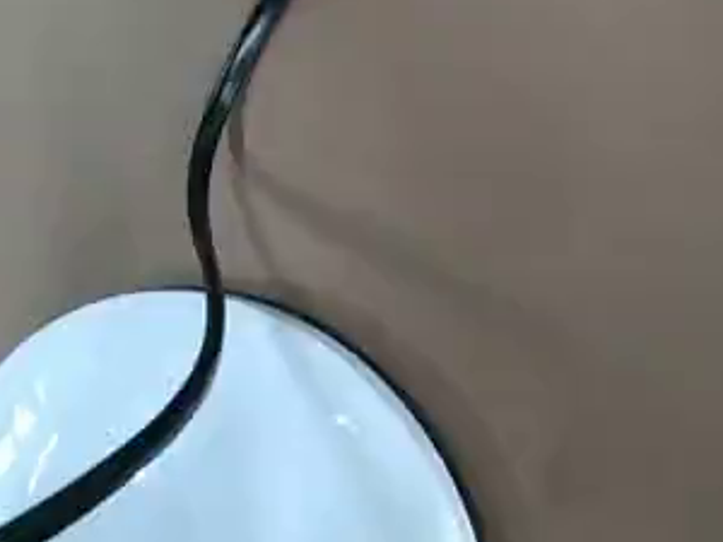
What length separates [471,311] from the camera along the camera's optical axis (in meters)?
0.192

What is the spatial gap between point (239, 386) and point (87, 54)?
94 millimetres

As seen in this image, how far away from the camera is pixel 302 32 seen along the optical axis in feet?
0.690

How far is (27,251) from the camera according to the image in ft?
0.759

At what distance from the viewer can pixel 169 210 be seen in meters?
0.218

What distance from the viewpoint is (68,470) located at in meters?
0.206

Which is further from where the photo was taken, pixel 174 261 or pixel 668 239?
pixel 174 261

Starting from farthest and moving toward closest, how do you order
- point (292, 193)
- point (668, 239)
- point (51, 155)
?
point (51, 155)
point (292, 193)
point (668, 239)

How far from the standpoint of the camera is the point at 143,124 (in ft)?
0.730

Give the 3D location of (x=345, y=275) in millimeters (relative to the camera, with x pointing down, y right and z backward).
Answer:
(1, -3, -202)

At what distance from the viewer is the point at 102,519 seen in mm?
202

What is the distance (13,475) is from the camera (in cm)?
21.0

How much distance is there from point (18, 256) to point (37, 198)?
0.050 feet

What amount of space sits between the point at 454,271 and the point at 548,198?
0.024m

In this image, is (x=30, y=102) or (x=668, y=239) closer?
(x=668, y=239)

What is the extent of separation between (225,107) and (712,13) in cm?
10.4

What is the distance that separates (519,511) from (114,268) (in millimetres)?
110

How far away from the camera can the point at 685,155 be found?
0.181m

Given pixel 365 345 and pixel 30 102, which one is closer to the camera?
pixel 365 345

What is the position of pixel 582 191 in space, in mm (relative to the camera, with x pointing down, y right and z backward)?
(-15, 43, -187)

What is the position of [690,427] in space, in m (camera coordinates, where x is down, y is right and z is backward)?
(0.030, 0.062, -0.176)

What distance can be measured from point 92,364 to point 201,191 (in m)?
0.047

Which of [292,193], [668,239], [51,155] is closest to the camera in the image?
[668,239]
